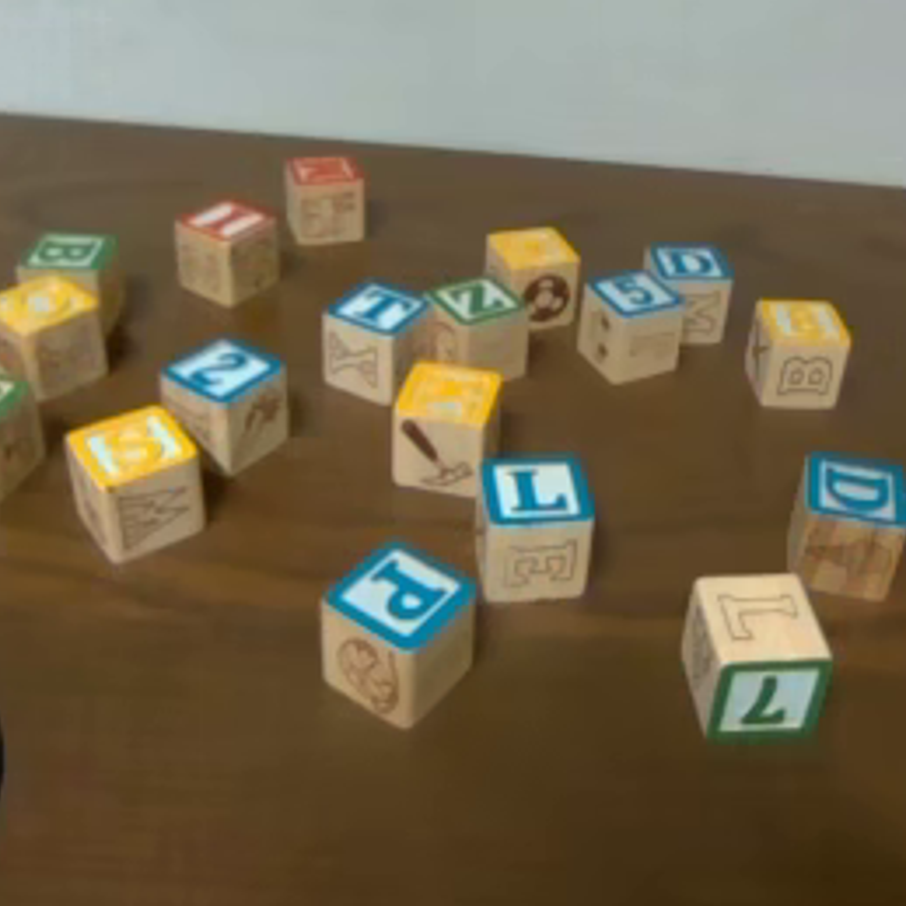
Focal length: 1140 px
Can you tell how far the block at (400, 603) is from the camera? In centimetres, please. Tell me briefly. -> From where the picture was taken, the block at (400, 603) is about 29 cm away.
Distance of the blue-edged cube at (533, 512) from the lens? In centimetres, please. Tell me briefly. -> The range from the camera to the blue-edged cube at (533, 512) is 32 cm.
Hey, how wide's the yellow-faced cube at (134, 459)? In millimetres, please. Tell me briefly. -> From the image, the width of the yellow-faced cube at (134, 459) is estimated at 36 mm.
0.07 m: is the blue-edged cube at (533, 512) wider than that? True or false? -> false
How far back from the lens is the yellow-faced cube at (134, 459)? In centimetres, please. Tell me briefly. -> The distance between the lens and the yellow-faced cube at (134, 459) is 33 cm.
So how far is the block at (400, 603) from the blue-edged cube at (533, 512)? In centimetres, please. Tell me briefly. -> Straight-line distance, the block at (400, 603) to the blue-edged cube at (533, 512): 5 cm.
